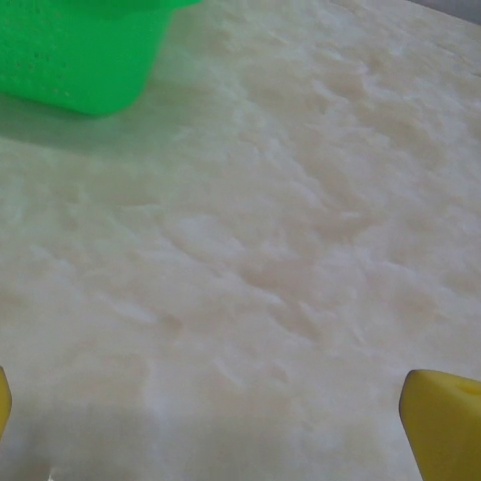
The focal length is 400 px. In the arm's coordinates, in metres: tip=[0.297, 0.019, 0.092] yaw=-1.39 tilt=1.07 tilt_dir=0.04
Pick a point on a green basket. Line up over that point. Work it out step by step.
Green basket: pixel (38, 50)
Going straight down, the gripper lands at: (155, 436)
Error right in the image ≈ -0.075 m
Error up in the image ≈ 0.152 m
Image right, in the arm's axes = (cos(yaw), sin(yaw)) = (cos(-1.39), sin(-1.39)) = (0.180, -0.984)
Image up, in the arm's axes = (-sin(yaw), cos(yaw)) = (0.984, 0.180)
Move = error right × image right + error up × image up = -0.075 × (0.180, -0.984) + 0.152 × (0.984, 0.180) = (0.136, 0.101) m
Goal = tip + move = (0.297, 0.019) + (0.136, 0.101) = (0.433, 0.120) m
Distance to move = √(0.136² + 0.101²) = 0.169 m
Lined up already (within 0.02 m)? 0.169 ≥ 0.02, so no
